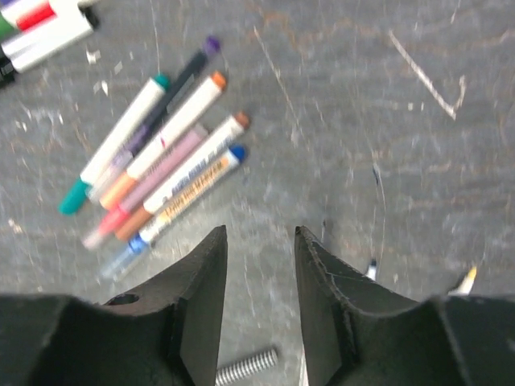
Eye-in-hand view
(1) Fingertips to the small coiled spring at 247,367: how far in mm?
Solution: Approximately 137 mm.
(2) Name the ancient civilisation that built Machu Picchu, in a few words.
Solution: The Inca
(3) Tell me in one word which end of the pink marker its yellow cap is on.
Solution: Pink
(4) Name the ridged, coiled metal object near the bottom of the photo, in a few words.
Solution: A metal coil spring
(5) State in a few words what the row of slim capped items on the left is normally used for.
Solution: Drawing, writing or colouring
